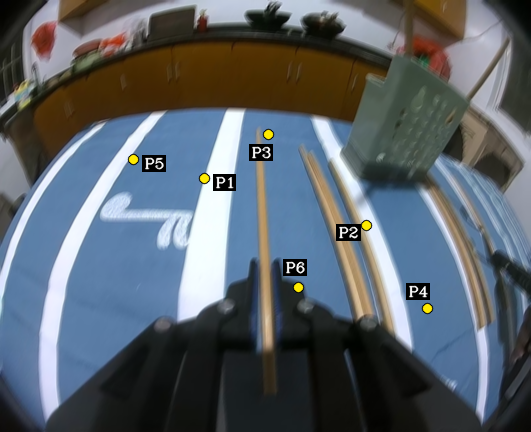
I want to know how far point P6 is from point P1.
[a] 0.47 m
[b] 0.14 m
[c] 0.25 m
[b]
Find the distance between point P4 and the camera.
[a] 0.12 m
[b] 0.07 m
[a]
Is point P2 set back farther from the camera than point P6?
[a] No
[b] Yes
[b]
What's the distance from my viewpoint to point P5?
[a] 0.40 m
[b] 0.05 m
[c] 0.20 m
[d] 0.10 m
[c]
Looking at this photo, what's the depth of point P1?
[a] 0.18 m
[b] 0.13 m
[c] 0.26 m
[a]
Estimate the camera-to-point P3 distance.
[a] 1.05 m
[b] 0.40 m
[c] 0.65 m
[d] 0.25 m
[d]
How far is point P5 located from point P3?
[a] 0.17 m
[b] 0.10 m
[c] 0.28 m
[a]
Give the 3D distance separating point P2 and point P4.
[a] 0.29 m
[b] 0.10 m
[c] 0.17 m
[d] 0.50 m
[b]
